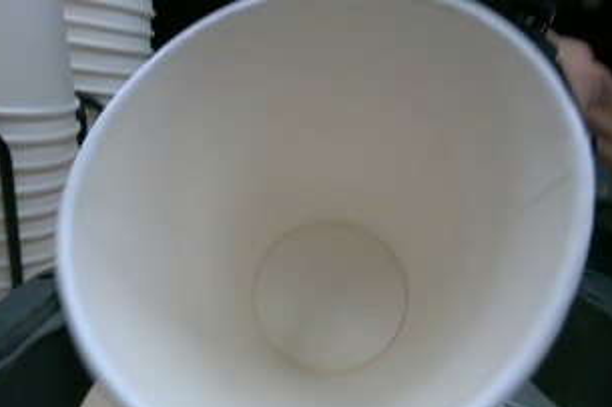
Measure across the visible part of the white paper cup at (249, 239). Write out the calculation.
Actual span ≈ 8.8 cm
Opposite edges: (59, 239), (586, 239)
Apparent span = 586 − 59 = 527 px
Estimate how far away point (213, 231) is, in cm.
12.2
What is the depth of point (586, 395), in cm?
7.5
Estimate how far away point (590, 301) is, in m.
0.072
